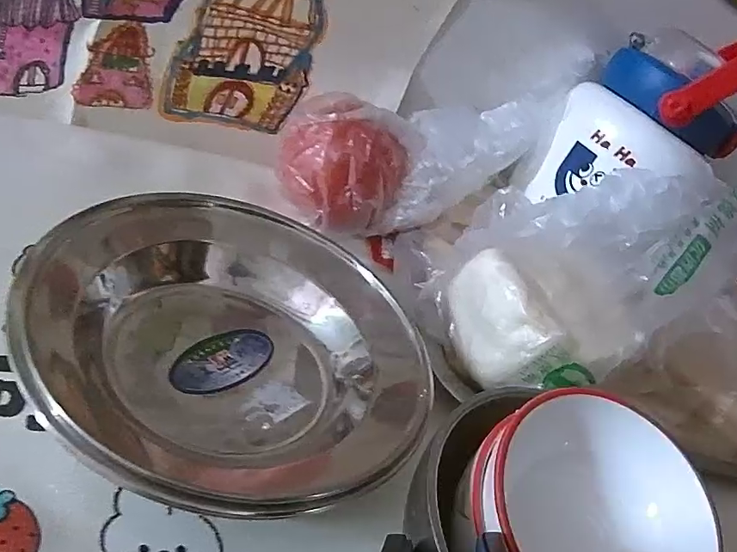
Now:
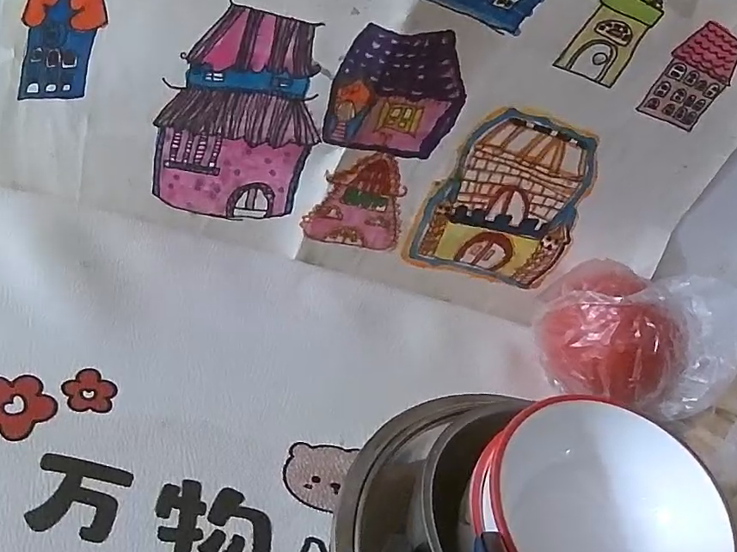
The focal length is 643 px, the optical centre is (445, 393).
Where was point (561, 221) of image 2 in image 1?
[297, 66]
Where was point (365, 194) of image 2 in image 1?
[119, 58]
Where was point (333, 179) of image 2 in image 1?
[92, 48]
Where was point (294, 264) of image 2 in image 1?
[66, 127]
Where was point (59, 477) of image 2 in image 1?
out of view
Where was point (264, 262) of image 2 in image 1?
[39, 126]
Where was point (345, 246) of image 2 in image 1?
[109, 108]
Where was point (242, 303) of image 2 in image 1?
[13, 154]
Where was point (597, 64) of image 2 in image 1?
out of view
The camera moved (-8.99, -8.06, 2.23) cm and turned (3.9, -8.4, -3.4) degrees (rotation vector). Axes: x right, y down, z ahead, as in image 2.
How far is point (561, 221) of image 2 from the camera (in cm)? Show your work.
Match in image 1: (297, 66)
Lens distortion: too large to triangulate
Depth ≈ 34.2 cm
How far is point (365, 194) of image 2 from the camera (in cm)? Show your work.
Match in image 1: (119, 58)
Lens distortion: too large to triangulate
Depth ≈ 31.4 cm
